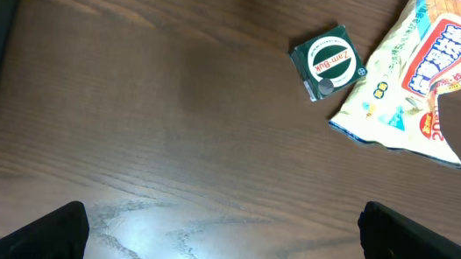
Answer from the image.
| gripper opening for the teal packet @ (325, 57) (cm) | 6.7 |
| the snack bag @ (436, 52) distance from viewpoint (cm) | 28.5 |
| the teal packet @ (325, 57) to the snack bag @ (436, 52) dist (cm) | 10.7 |
